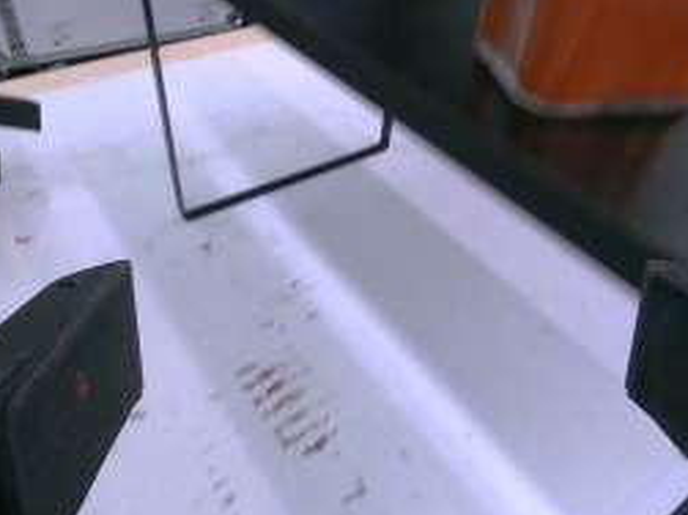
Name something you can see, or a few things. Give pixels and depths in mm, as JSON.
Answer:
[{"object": "jar", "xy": [612, 12], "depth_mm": 172}]

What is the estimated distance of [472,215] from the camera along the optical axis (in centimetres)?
47.9

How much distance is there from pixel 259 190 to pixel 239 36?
1.045 ft

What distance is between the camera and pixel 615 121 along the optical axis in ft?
0.63

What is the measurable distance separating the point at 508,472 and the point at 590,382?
0.09 meters

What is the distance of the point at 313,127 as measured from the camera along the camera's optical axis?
1.864 feet

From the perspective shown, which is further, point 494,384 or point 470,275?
point 470,275

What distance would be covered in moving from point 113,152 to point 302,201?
183 mm

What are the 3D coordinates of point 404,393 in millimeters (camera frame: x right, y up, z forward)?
(35, -80, 352)

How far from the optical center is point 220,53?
0.68 meters

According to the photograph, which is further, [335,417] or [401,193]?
[401,193]

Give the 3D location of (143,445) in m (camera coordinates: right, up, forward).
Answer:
(-0.108, -0.102, 0.319)

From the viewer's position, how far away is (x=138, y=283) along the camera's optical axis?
1.339ft

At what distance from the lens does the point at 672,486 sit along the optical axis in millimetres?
317

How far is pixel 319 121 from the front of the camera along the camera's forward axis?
0.58 meters

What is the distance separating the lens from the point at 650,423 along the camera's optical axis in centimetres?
34.5

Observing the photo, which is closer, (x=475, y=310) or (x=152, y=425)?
(x=152, y=425)

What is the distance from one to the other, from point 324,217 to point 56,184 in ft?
0.74
